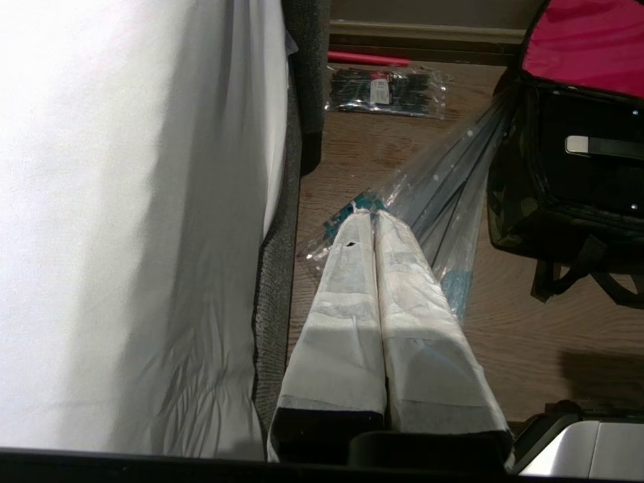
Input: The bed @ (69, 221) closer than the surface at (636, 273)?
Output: yes
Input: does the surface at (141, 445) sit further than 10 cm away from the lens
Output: yes
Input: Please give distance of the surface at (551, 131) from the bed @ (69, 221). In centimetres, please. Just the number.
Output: 64.8
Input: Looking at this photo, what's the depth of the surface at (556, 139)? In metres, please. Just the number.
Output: 0.618
